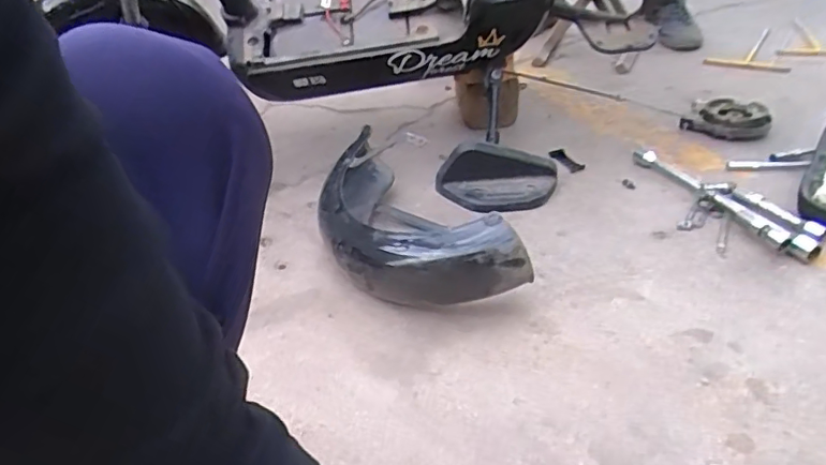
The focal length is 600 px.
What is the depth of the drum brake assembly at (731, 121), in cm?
114.7
